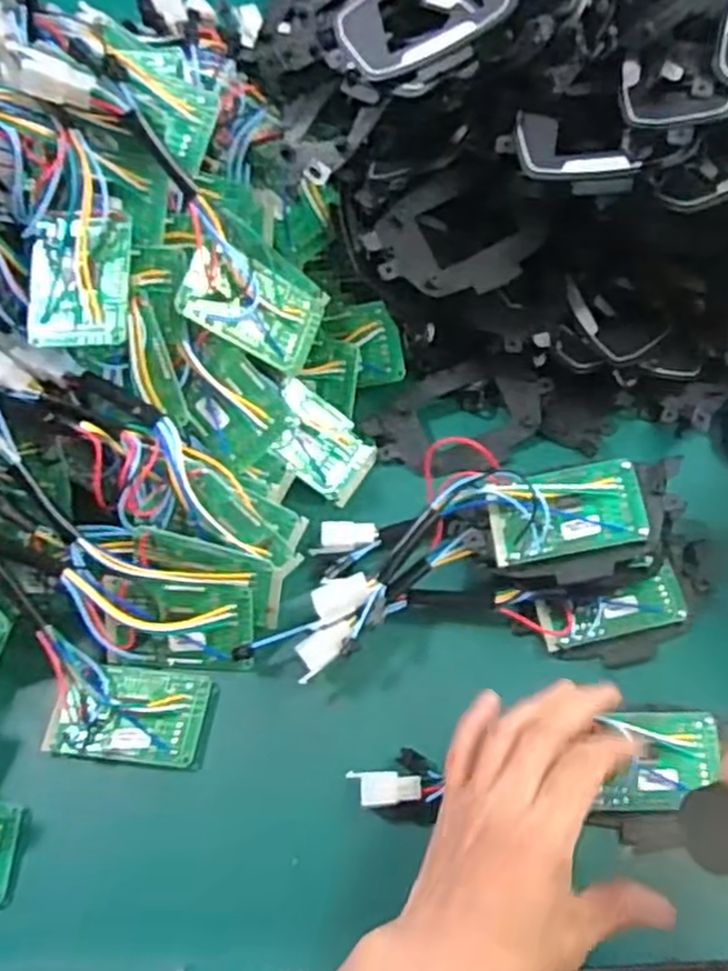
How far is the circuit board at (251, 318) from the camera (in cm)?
44.2
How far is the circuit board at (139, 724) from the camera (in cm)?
42.0
